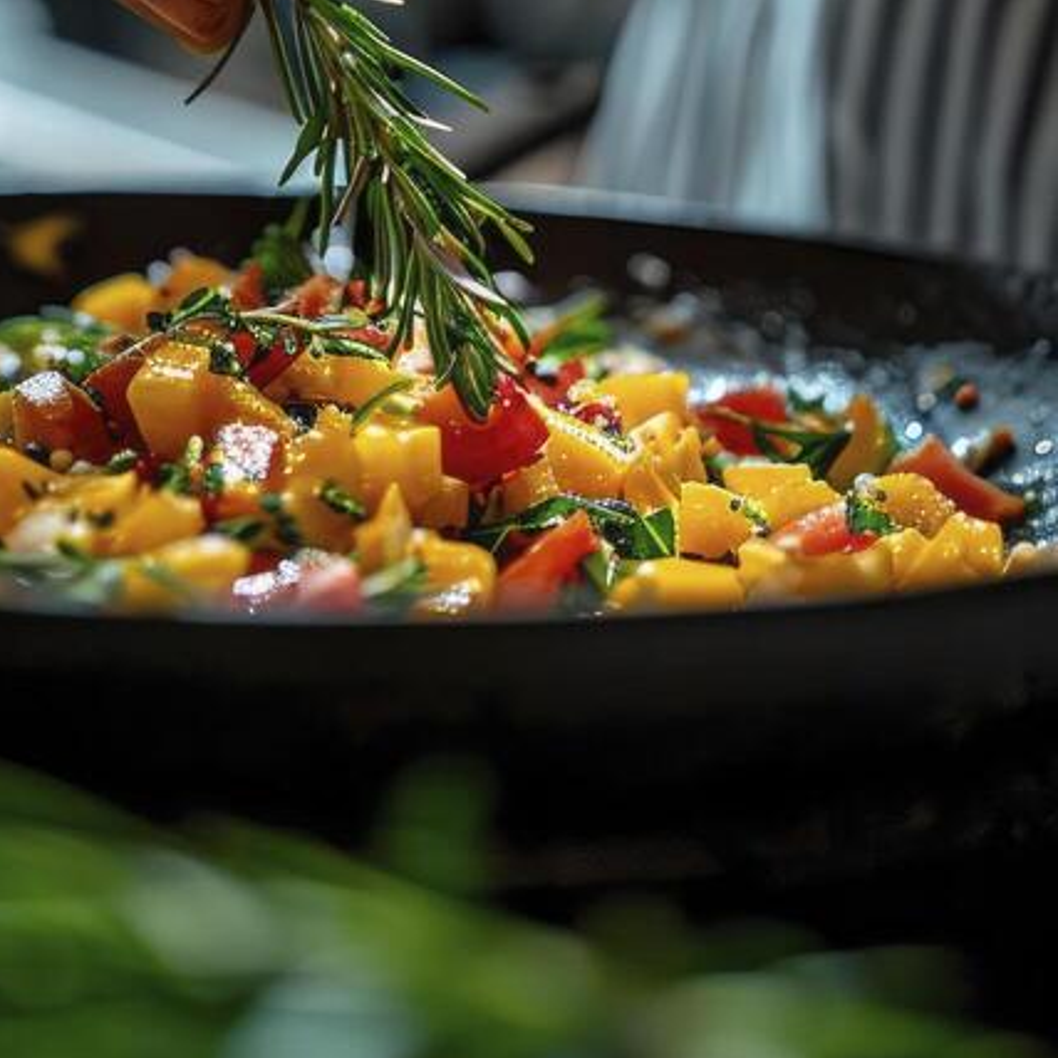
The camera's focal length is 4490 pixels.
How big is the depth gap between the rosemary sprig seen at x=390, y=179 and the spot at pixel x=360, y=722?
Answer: 6.7 inches
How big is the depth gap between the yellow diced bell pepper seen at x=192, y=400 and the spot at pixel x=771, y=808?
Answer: 3.4 inches
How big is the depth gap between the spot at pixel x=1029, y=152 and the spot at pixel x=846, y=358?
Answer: 6.4 inches
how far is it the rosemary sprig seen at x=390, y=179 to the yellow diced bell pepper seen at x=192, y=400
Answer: 2.9 inches
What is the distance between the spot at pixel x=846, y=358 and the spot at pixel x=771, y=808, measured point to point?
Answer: 8.0 inches
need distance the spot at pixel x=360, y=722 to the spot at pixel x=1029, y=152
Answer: 16.3 inches
